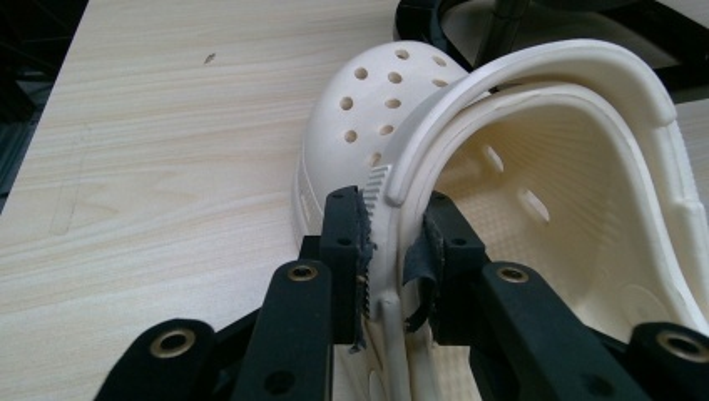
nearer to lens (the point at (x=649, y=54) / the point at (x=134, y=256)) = point at (x=134, y=256)
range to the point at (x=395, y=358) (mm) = 80
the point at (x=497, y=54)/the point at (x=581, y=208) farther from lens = point at (x=497, y=54)
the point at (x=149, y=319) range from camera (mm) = 160
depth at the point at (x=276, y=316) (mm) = 60
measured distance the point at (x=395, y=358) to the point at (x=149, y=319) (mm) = 130
